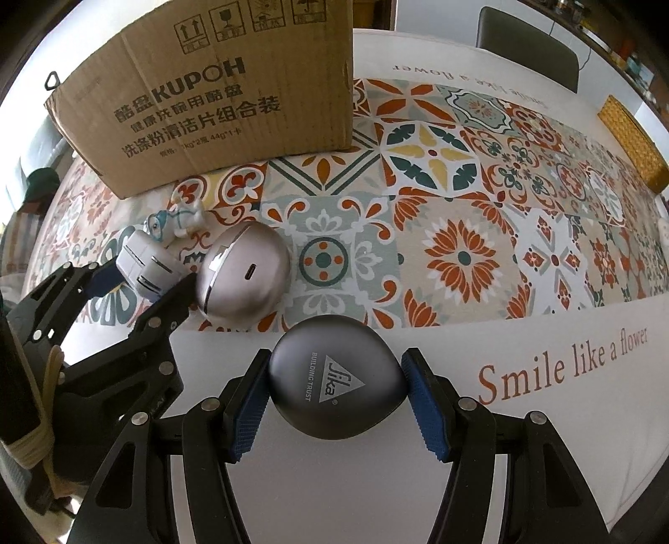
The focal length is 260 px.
Q1. Depth-wise, which is further back, the surface at (x=310, y=102) or the surface at (x=235, y=447)?
A1. the surface at (x=310, y=102)

Q2. what is distance of the surface at (x=458, y=409) to the camera
A2. approx. 70 mm

Q3. i need the depth for the surface at (x=423, y=425)
A3. approx. 81 mm

Q4. Ranking the surface at (x=372, y=393) and the surface at (x=289, y=285) by distance from the camera, which comes out farther?
A4. the surface at (x=289, y=285)

Q5. distance camera the surface at (x=275, y=97)
A5. approx. 126 mm

Q6. Next, the distance between the surface at (x=310, y=102) and the surface at (x=423, y=425).
A6. approx. 184 mm

